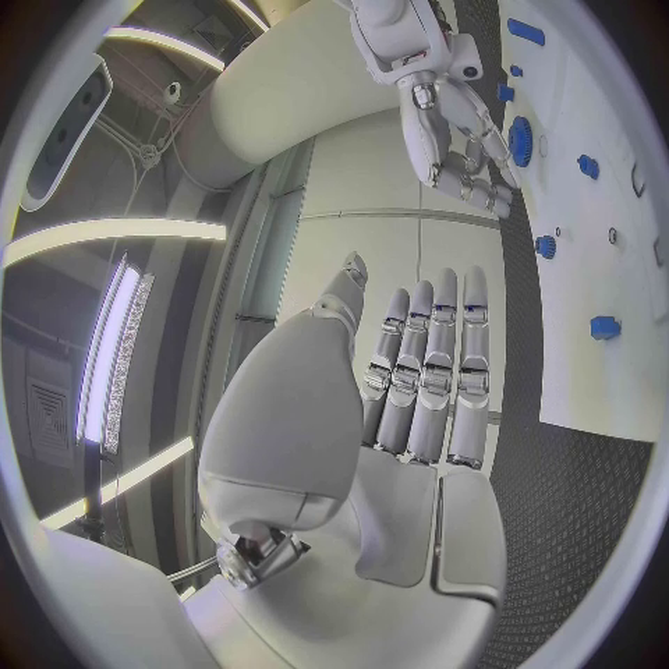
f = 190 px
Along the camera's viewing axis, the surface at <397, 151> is 1.09 meters out.
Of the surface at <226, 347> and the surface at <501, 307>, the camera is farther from the surface at <226, 347>.
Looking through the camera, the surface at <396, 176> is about 1.08 meters away.
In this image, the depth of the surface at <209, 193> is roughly 1.53 meters.
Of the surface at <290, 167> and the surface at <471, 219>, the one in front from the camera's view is the surface at <471, 219>.
